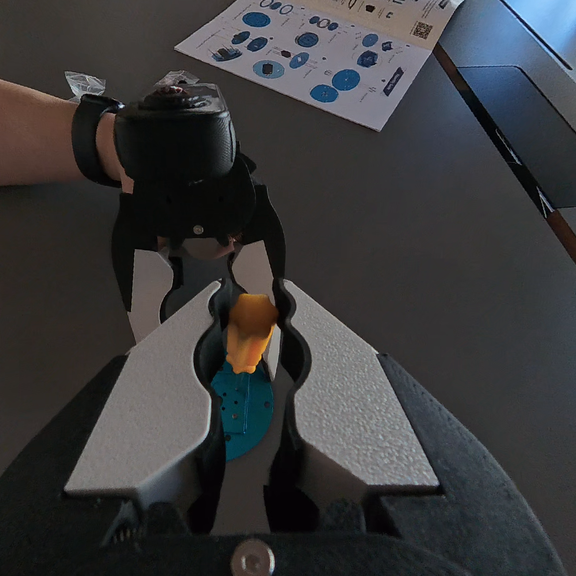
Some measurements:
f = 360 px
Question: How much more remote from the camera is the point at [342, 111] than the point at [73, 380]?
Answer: Around 21.1 centimetres

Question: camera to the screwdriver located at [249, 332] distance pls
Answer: Around 12.5 centimetres

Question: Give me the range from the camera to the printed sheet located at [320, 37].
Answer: Around 52.8 centimetres

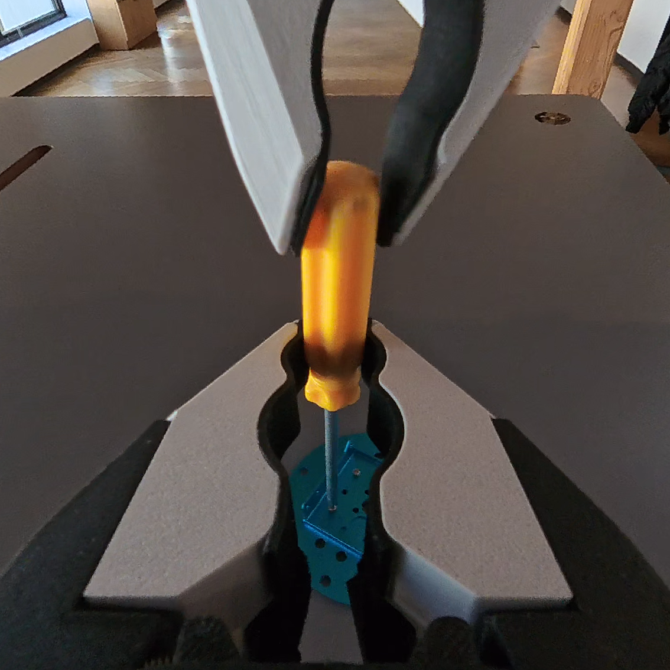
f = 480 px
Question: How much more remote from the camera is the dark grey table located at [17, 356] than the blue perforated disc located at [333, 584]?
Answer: Around 10.5 centimetres

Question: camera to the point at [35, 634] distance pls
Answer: Around 5.8 centimetres

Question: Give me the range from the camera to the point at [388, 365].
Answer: Around 11.2 centimetres

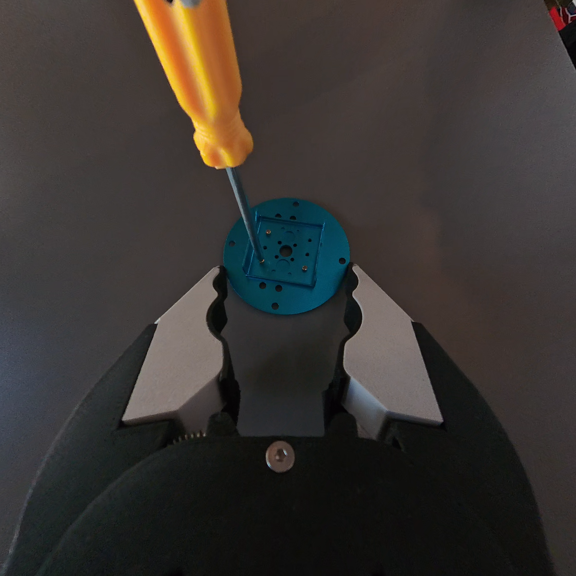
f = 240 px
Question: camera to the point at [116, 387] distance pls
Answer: Around 6.8 centimetres

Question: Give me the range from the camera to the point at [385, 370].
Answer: Around 7.2 centimetres

